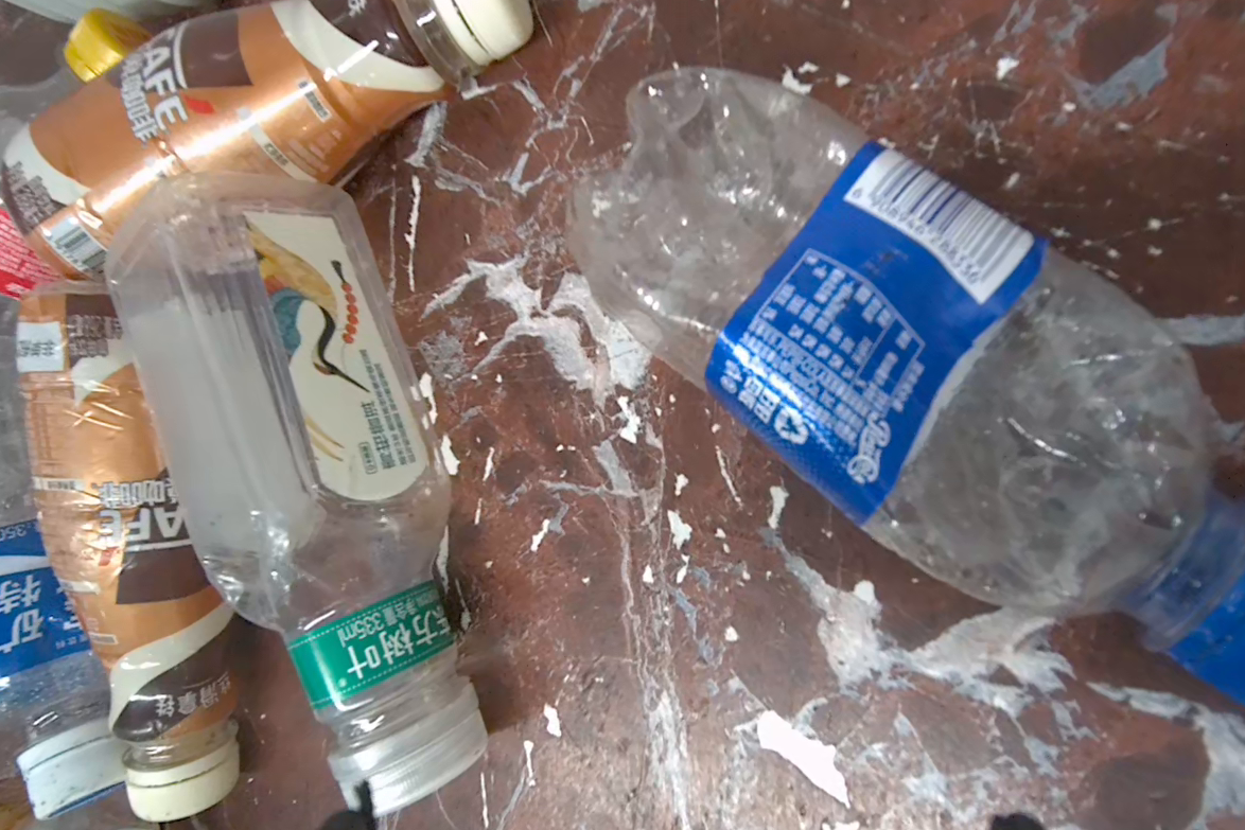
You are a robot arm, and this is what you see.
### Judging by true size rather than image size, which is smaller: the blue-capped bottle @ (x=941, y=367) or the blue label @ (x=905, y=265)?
The blue label

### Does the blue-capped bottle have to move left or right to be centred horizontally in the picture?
Left

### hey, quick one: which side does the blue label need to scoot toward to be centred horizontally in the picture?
Left

